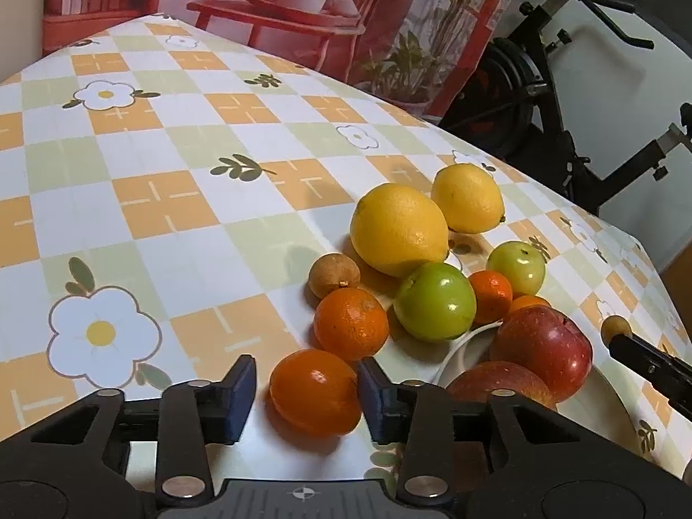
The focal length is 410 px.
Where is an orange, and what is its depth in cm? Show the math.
Location: (316, 392)
Edges: (307, 349), (319, 436)
Span in the image = sqrt((319 - 307)^2 + (436 - 349)^2) = 88 px
True span ≈ 3.5 cm
Distance = focal length * true span / span in the image = 410 * 3.5 / 88 = 16.3 cm
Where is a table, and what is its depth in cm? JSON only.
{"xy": [148, 205], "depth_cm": 24.2}
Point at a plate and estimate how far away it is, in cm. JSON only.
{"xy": [610, 409], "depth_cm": 22.5}
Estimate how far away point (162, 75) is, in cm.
35.8
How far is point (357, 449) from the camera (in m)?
0.183
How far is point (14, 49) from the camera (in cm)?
60.4
